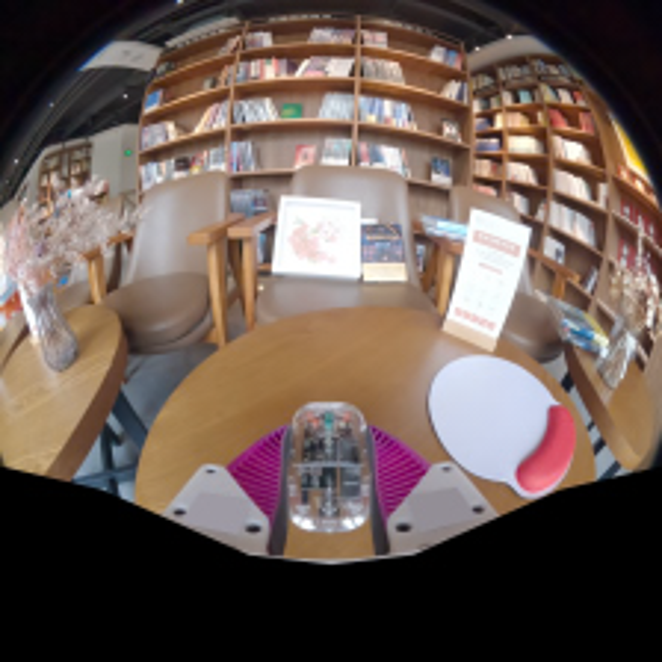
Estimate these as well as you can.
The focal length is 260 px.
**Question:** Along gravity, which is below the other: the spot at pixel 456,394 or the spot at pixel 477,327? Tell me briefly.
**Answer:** The spot at pixel 456,394 is lower.

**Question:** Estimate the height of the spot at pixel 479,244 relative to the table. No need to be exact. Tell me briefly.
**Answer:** Its height is 7 in.

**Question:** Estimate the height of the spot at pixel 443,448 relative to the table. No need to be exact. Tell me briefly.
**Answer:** Its height is 0 in.

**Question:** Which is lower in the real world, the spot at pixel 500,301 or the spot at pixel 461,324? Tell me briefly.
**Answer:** It's the spot at pixel 461,324.

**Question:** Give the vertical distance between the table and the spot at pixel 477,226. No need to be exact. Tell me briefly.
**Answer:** Its height is 8 in.

